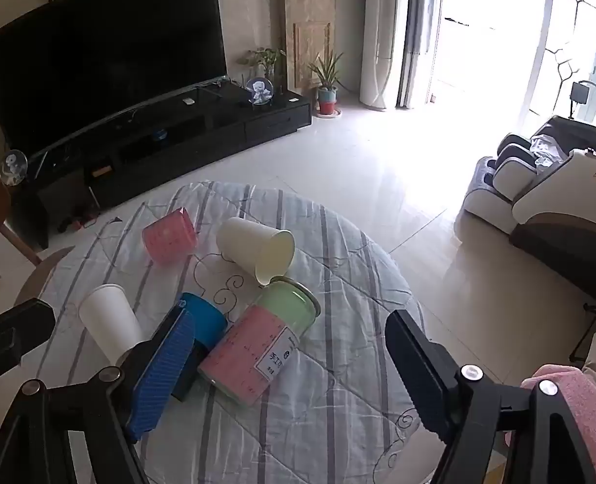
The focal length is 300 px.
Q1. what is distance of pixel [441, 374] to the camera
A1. Looks like 0.075 metres.

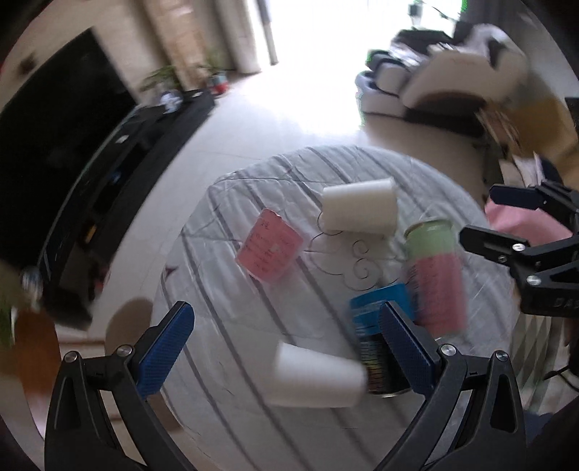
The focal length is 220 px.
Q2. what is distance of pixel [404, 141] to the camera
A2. Looks like 1.249 metres.

